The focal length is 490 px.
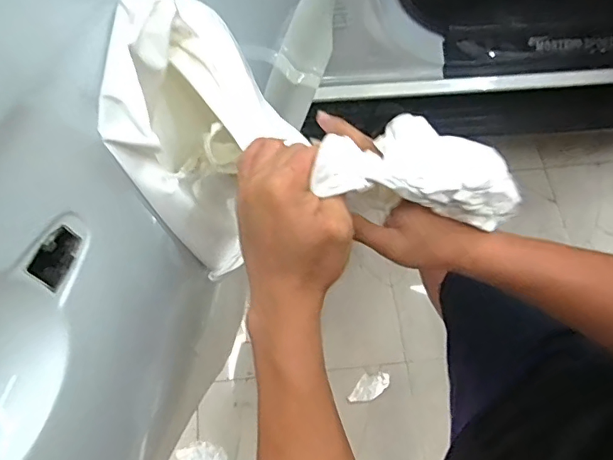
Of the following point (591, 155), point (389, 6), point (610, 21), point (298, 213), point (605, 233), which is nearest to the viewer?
point (298, 213)

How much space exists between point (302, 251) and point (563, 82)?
1.235 metres

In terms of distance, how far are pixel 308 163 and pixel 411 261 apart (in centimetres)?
17.1

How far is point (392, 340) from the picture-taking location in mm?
1432

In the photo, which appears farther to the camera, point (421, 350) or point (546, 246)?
point (421, 350)

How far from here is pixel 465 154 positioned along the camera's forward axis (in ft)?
1.465

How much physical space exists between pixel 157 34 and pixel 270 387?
23.9 centimetres

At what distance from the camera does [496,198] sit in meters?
0.456

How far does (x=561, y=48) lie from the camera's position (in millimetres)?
1225

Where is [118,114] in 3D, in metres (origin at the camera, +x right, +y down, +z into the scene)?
(-0.132, -0.081, 0.345)

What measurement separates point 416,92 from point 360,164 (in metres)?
0.952

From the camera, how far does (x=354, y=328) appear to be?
1.429 meters

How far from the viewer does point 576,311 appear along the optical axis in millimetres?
434

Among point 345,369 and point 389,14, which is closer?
point 389,14

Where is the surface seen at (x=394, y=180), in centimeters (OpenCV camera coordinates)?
(6.3, -3.5, 35.3)

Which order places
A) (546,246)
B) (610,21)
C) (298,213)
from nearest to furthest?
(298,213), (546,246), (610,21)

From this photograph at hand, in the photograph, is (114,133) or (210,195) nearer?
(114,133)

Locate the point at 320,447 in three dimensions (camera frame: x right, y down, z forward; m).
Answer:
(0.009, 0.143, 0.322)

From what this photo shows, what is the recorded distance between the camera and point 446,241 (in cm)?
44.8

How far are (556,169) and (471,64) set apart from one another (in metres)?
0.743

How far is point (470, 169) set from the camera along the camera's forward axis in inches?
17.39

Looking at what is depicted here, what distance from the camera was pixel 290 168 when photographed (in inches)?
13.06

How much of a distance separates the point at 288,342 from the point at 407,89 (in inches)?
40.12
